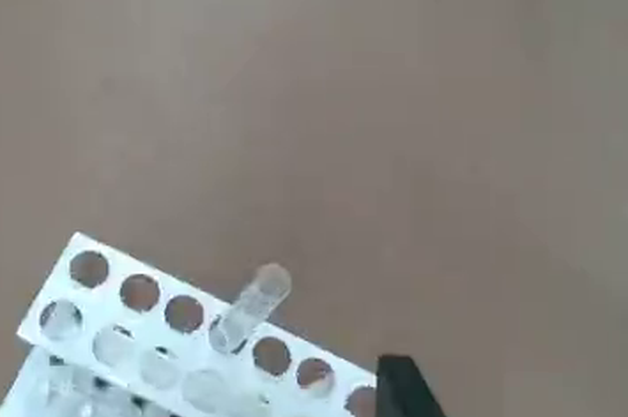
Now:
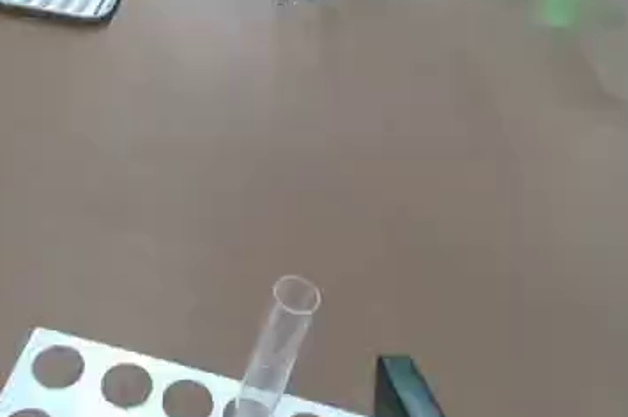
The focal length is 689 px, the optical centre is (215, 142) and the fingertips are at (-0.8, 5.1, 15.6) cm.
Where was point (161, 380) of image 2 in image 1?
[167, 293]
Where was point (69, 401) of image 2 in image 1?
[95, 299]
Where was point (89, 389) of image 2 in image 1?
[111, 291]
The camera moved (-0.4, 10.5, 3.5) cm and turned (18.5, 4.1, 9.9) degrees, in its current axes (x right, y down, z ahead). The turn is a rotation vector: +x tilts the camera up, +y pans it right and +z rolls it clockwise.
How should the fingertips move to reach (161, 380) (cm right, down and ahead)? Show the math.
In image 1: (167, 293)
Lens distortion: small
With the camera's turn undone = (167, 293) rotated by (-18.5, -4.1, -9.9) degrees = (159, 567)
Parallax in y = 567 - 380 = 187 px
Pixels from centre = 567 - 142 = 425 px
Depth = (focal length × move down - pixels from centre × move ahead) / parallax = (689 × 10.5 - 425 × 3.5) / 187 = (7234.5 - 1487.5) / 187 = 5747 / 187 = 30.7 cm
Right of the camera = (x - centre x) × depth / focal length = (161 - 215) × 30.7 / 689 = -2.4 cm
Down from the camera = (y - centre y) × depth / focal length = (380 - 142) × 30.7 / 689 = 10.6 cm
Offset = (right, down, depth) - fingertips = (-2.4, 10.6, 30.7) - (-0.8, 5.1, 15.6) = (-1.6, 5.5, 15.1) cm
Between the fingers? no
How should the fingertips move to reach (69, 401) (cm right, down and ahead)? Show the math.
In image 1: (95, 299)
Lens distortion: small
With the camera's turn undone = (95, 299) rotated by (-18.5, -4.1, -9.9) degrees = (77, 593)
Parallax in y = 593 - 401 = 192 px
Pixels from centre = 593 - 142 = 451 px
Depth = (focal length × move down - pixels from centre × move ahead) / parallax = (689 × 10.5 - 451 × 3.5) / 192 = (7234.5 - 1578.5) / 192 = 5656 / 192 = 29.5 cm
Right of the camera ≈ -6.3 cm
Down from the camera ≈ 11.2 cm
Offset = (right, down, depth) - fingertips = (-6.3, 11.2, 29.5) - (-0.8, 5.1, 15.6) = (-5.5, 6.1, 13.9) cm
Between the fingers? no
